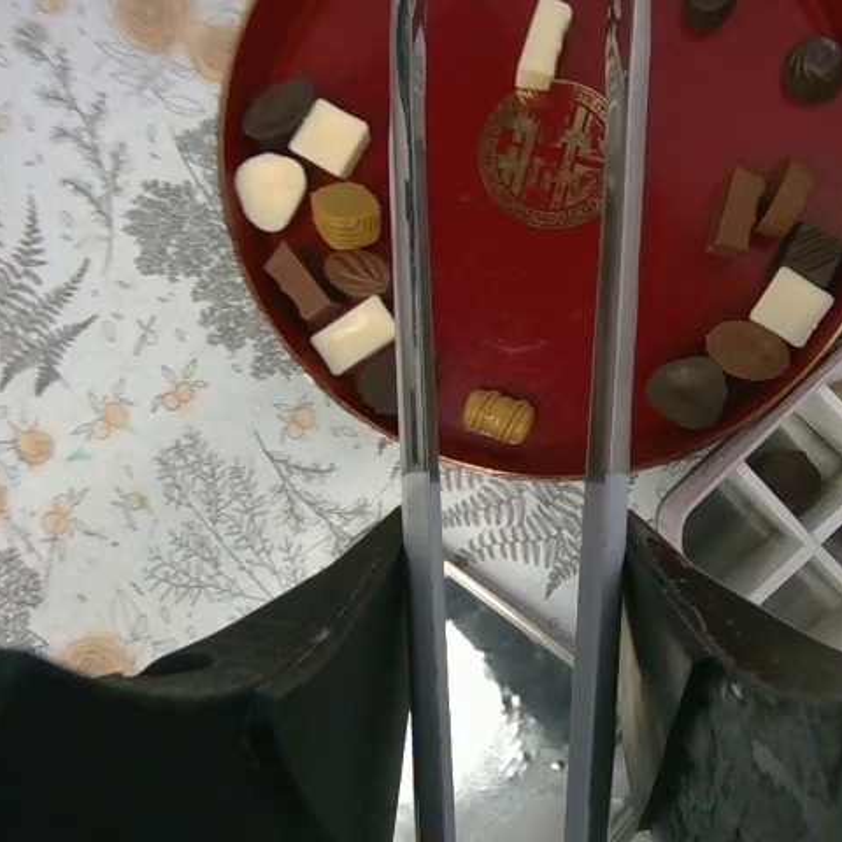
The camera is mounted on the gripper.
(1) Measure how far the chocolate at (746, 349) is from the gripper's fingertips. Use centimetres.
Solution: 21.3 centimeters
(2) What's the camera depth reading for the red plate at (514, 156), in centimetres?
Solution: 35.3 centimeters
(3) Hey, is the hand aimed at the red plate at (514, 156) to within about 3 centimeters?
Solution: no
